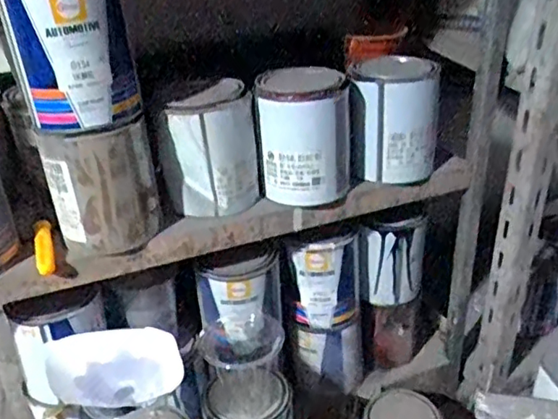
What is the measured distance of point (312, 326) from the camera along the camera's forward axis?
31.13 inches

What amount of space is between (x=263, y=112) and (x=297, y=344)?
1.168ft

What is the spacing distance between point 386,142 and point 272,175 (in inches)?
5.44

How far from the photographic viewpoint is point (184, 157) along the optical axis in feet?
2.044

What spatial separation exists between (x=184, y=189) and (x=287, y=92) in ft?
0.515

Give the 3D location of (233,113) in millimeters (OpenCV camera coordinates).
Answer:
(-47, -99, 598)

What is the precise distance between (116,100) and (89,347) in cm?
25.8

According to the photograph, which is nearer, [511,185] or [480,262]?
[511,185]

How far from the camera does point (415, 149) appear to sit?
2.217 ft

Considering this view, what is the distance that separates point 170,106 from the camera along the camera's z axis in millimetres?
607

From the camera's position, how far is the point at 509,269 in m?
0.796

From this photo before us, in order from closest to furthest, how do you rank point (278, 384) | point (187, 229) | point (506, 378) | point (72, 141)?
point (72, 141) < point (187, 229) < point (278, 384) < point (506, 378)

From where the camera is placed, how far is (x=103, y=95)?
531mm

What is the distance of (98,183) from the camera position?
0.558 metres

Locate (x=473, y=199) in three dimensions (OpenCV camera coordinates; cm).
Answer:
(25.1, -1.3, 74.2)

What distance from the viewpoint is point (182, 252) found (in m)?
0.630

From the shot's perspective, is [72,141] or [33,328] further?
[33,328]

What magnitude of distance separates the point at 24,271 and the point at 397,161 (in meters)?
0.422

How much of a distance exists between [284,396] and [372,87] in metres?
0.375

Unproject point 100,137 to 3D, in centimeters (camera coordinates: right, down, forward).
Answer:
(-16.7, -6.7, 54.2)

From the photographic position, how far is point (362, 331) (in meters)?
0.843

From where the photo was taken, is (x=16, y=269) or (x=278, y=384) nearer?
(x=16, y=269)

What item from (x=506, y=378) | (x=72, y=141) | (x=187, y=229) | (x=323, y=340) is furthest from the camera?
(x=506, y=378)
